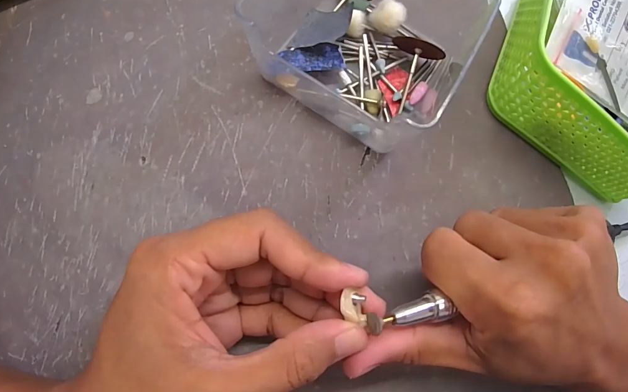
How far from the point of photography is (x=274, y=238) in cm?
13.0

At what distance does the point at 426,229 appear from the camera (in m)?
0.195

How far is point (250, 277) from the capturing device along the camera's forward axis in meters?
0.150

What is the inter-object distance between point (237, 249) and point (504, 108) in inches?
6.46

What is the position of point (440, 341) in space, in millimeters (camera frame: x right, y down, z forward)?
(51, 61, 143)

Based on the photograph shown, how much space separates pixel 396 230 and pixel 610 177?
5.51 inches

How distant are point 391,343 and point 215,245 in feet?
0.248

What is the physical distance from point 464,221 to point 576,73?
12.4 cm

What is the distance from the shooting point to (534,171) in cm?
20.4

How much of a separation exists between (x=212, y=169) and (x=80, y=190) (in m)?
0.078

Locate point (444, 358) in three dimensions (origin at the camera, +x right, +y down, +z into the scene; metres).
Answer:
(0.054, 0.068, 0.143)

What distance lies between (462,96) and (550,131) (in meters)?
0.057

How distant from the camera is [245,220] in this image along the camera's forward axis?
133 millimetres

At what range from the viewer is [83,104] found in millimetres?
193

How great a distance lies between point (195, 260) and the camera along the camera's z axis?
0.125 meters

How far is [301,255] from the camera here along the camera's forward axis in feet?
0.432

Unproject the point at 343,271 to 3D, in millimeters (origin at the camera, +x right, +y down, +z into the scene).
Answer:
(10, 27, 134)

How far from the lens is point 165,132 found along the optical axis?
19.4 centimetres
